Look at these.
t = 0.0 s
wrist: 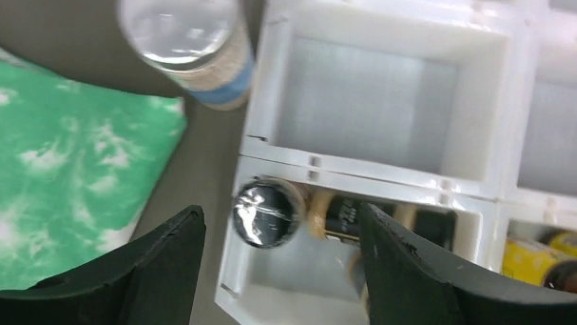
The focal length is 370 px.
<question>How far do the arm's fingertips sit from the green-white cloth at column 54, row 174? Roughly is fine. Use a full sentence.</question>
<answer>The Euclidean distance from the gripper fingertips to the green-white cloth at column 54, row 174 is 24 cm.</answer>
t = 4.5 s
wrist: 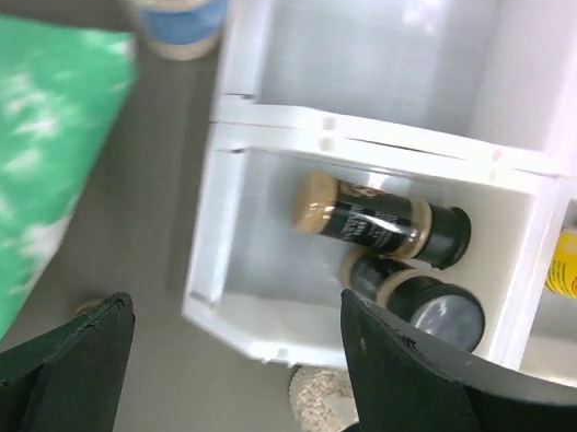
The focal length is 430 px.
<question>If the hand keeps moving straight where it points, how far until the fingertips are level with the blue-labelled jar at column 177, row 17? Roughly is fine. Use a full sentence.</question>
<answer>Moving straight along its axis, the tool tip reaches the level of the blue-labelled jar at column 177, row 17 after 11 cm.</answer>
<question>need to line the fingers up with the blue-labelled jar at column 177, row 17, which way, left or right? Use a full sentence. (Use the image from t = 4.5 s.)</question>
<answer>Relative to my fingers, the blue-labelled jar at column 177, row 17 is on my left.</answer>
